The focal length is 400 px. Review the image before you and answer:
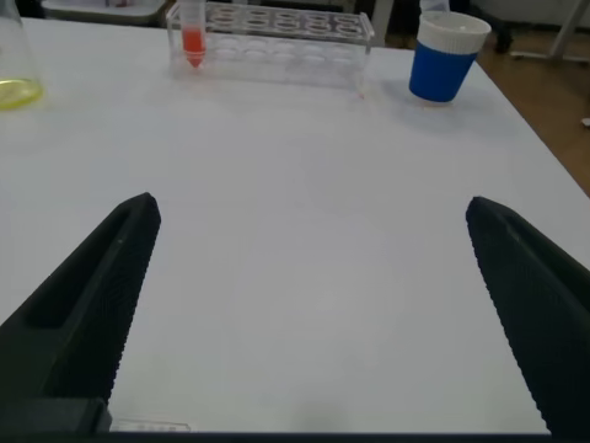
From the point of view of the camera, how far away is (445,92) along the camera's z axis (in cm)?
48.7

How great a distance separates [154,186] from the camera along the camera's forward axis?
0.34 metres

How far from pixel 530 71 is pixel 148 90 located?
2.83 m

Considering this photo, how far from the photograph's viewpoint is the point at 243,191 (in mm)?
351

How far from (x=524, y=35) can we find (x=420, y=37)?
133.79 inches

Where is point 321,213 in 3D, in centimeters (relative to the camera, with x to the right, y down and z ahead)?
(2.2, -0.7, 33.9)

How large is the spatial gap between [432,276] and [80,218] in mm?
275

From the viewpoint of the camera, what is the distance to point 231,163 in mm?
378

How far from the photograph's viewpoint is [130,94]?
458mm

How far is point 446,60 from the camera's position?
1.488 feet

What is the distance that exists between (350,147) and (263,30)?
17.9cm

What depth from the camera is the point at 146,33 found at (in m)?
0.59

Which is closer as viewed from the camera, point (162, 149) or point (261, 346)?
point (261, 346)

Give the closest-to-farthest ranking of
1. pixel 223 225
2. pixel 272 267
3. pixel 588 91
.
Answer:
1. pixel 272 267
2. pixel 223 225
3. pixel 588 91

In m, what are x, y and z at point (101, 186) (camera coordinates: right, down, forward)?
(-0.167, -0.030, 0.337)

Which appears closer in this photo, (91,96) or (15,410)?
(15,410)

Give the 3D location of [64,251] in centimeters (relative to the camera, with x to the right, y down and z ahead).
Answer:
(-16.8, 2.2, 28.3)

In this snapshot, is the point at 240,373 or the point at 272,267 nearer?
the point at 240,373

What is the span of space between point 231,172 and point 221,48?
0.663ft

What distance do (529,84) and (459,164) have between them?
8.294 ft

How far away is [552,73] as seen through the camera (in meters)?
2.63

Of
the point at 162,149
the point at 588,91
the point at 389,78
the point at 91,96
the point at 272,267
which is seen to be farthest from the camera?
the point at 588,91

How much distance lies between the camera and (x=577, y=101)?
2.34 m
